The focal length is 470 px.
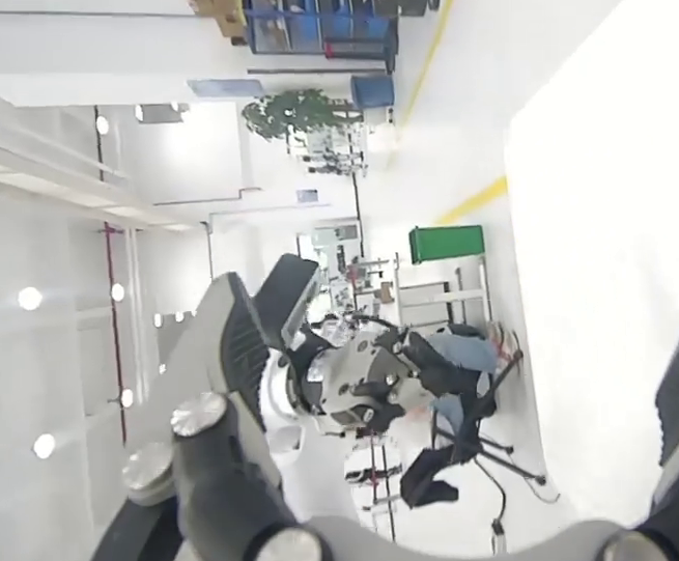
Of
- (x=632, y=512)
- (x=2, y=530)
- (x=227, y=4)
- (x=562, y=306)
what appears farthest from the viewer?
(x=2, y=530)

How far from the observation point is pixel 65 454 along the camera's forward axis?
7269mm

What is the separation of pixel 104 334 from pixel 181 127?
331.4 cm

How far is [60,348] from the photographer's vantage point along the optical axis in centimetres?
735.3

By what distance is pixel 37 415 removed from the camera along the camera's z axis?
22.898 feet

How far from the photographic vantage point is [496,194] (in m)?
2.691

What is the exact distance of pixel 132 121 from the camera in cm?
806.9

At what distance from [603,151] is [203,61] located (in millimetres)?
5896

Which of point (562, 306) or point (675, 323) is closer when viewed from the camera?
point (675, 323)

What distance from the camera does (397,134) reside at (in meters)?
6.148

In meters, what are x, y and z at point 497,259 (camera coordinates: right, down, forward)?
(1.004, -0.133, 2.794)

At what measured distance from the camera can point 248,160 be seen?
8095mm

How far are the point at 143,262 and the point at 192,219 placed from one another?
3.557ft

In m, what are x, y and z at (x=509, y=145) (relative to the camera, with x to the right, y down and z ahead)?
(0.287, -0.230, 0.726)

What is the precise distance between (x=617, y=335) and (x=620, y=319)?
0.071 ft

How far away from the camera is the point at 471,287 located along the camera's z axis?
11.155 ft

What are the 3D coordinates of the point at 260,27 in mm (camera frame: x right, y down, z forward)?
(-822, -2844, 5361)

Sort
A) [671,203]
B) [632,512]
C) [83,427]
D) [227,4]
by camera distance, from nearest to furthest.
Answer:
1. [671,203]
2. [632,512]
3. [227,4]
4. [83,427]

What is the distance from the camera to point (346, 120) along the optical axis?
20.533 ft

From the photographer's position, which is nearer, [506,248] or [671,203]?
[671,203]

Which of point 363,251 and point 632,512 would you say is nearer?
point 632,512

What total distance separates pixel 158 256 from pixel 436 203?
571.4 cm

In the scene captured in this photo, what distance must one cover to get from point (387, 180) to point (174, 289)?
391.4cm
